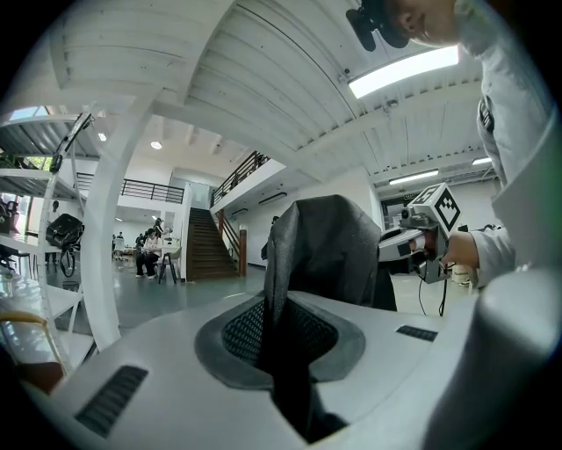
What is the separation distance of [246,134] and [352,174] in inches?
96.84

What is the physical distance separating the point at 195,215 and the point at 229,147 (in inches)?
152.50

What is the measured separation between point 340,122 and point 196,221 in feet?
19.098

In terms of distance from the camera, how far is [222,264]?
3529mm

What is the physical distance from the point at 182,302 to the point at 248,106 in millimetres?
2859

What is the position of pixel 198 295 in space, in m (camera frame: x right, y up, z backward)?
(-1.367, -1.176, -1.845)

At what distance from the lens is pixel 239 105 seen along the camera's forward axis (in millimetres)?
1344

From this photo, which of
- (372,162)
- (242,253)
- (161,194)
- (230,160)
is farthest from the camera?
(230,160)

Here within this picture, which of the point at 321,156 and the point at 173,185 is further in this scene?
the point at 173,185

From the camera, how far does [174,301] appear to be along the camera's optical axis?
146.4 cm

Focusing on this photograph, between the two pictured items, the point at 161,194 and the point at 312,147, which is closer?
the point at 312,147

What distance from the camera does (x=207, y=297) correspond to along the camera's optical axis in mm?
1827

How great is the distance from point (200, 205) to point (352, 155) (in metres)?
8.064

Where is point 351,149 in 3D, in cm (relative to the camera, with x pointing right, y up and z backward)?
(139.1, 147.0, -219.9)

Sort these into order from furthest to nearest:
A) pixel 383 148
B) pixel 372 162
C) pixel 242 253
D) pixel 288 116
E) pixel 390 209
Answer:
pixel 390 209 > pixel 242 253 > pixel 372 162 > pixel 383 148 > pixel 288 116

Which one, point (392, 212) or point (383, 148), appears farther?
point (392, 212)

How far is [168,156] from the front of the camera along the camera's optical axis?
16.928 ft

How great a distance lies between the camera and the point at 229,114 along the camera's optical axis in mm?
1434

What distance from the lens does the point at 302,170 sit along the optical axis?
259.9 cm

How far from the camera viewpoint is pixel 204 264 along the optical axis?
10.631ft

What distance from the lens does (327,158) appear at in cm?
256.5

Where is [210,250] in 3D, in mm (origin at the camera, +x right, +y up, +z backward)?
(-2217, -792, -3882)

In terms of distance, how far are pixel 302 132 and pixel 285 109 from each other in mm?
507
